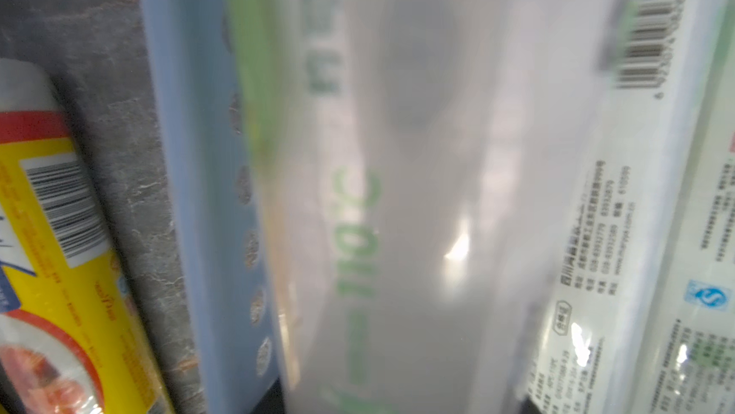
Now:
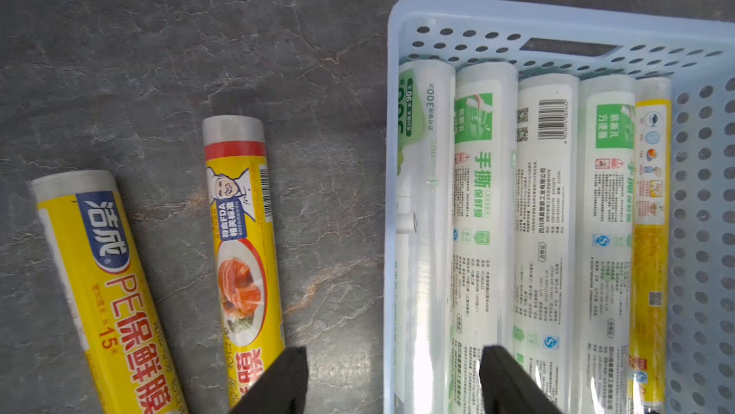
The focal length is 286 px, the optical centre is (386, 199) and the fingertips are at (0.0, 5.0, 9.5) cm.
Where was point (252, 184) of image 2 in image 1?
[8, 205]
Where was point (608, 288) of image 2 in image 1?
[701, 377]
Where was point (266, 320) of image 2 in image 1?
out of view
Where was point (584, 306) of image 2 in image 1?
[645, 401]
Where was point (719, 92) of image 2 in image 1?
out of view
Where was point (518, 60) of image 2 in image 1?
out of view
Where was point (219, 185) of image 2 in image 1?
out of view
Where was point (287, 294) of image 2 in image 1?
[172, 347]
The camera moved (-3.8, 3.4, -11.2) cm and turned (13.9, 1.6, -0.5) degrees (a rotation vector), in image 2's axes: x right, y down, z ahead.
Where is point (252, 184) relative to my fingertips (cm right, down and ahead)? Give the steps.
Match in image 1: (8, 205)
Lens distortion: small
Without the rotation = (8, 205) rotated by (-13.9, -1.6, 0.5) degrees = (-29, 274)
Parallax in x = -29 - 252 = -281 px
Pixels from centre = -29 - 386 = -415 px
Depth = (focal length × move right - pixels from centre × move ahead) / parallax = (286 × (-3.8) - (-415) × (-11.2)) / (-281) = (-1086.8 - 4648) / (-281) = -5734.8 / (-281) = 20.4 cm
Right of the camera = (x - centre x) × depth / focal length = (252 - 386) × 20.4 / 286 = -9.6 cm
Down from the camera = (y - centre y) × depth / focal length = (184 - 199) × 20.4 / 286 = -1.1 cm
From the fingertips = (right, down, depth) - fingertips = (-9.6, -1.1, 20.4) - (0.0, 5.0, 9.5) = (-9.6, -6.1, 10.9) cm
Between the fingers? no
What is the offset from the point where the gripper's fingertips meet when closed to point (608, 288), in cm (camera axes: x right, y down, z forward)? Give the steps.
Match in image 1: (701, 377)
Lens distortion: small
Without the rotation = (701, 377) rotated by (-13.9, -1.6, 0.5) degrees = (746, 487)
Parallax in y = 487 - 288 = 199 px
Pixels from centre = 487 - 199 = 288 px
Depth = (focal length × move down - pixels from centre × move ahead) / parallax = (286 × 3.4 - 288 × (-11.2)) / 199 = (972.4 - (-3225.6)) / 199 = 4198 / 199 = 21.1 cm
Right of the camera ≈ 16.4 cm
Down from the camera ≈ 6.1 cm
From the fingertips = (right, down, depth) - fingertips = (16.4, 6.1, 21.1) - (0.0, 5.0, 9.5) = (16.4, 1.1, 11.6) cm
Between the fingers? no
